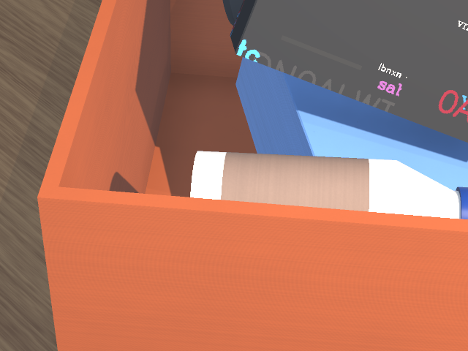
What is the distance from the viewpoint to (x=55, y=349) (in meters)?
0.658

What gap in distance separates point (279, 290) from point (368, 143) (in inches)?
5.90

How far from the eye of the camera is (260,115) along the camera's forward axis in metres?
0.670

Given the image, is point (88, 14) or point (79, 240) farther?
point (88, 14)

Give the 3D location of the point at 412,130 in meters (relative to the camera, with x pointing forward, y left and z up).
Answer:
(0.611, -0.108, 0.027)

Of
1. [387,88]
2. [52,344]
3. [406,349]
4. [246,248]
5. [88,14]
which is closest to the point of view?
[246,248]

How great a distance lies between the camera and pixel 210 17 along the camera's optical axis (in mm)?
840

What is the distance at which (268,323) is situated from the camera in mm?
491

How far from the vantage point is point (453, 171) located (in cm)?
58.9

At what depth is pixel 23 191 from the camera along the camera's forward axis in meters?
0.768

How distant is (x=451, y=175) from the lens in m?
0.586

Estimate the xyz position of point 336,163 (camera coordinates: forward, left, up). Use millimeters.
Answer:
(501, -51, 6)

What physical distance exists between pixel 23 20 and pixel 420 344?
0.579 meters

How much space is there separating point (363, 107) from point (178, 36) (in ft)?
0.922

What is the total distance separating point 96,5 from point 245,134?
0.236m

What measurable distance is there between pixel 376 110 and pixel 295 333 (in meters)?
0.180

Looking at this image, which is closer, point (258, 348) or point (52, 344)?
point (258, 348)

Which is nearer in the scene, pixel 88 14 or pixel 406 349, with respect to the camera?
pixel 406 349

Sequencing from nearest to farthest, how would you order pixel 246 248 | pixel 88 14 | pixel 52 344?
pixel 246 248, pixel 52 344, pixel 88 14

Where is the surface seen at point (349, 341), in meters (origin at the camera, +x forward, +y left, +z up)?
(0.495, -0.057, -0.082)

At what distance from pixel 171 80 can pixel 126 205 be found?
44.0 cm

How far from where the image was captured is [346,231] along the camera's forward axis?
1.460 feet

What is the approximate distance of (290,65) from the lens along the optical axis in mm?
545
